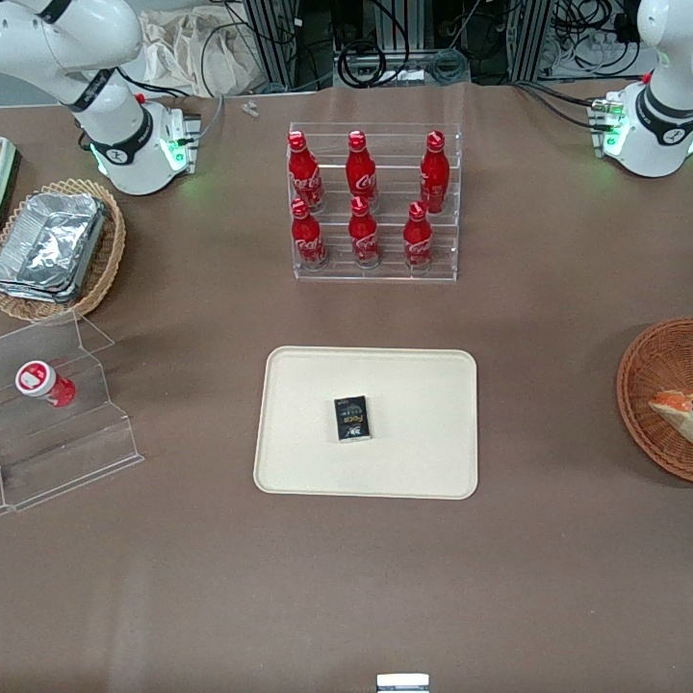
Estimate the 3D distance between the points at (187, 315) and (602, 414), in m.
0.767
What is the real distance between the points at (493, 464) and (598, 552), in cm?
20.9
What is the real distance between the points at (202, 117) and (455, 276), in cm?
65.7
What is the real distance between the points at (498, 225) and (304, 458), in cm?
57.2
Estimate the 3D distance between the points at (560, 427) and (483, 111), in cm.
68.4
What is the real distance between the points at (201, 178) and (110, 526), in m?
0.695
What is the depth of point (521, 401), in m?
1.092
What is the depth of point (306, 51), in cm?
240.7
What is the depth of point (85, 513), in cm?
105.3
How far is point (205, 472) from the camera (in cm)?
106.8
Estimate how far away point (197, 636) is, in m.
0.973
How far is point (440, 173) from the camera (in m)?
1.061
